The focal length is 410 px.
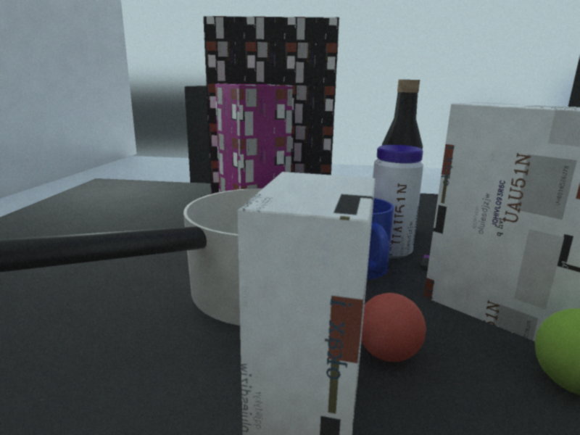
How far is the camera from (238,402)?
0.303m

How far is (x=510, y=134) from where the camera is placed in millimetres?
358

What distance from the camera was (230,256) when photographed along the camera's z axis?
374mm

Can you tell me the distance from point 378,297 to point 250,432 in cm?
15.0

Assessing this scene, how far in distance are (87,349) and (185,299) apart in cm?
10.9

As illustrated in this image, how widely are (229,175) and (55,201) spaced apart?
1.397 ft

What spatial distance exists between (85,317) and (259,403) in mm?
242

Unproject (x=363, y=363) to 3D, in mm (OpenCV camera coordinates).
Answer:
(63, 124, 347)

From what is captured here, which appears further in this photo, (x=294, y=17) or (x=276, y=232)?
(x=294, y=17)

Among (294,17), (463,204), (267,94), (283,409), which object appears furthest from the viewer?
(294,17)

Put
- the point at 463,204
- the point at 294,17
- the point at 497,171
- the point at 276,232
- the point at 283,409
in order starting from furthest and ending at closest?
the point at 294,17
the point at 463,204
the point at 497,171
the point at 283,409
the point at 276,232

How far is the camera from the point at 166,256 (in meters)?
0.548

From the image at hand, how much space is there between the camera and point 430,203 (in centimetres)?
81.2

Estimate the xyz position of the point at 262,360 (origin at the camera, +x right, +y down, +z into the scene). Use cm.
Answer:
(-1.6, 8.3, 23.8)

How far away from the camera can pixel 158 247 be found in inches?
13.61

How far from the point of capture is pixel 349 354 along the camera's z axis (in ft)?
0.732

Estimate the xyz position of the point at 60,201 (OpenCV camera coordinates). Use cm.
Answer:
(-43.5, -3.0, 77.3)

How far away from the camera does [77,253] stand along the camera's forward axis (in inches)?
11.69

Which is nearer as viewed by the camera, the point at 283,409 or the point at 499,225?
the point at 283,409

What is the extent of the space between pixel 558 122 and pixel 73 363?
445 millimetres

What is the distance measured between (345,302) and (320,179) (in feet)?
0.313

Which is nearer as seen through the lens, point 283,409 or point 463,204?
point 283,409

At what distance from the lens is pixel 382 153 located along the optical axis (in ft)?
1.708
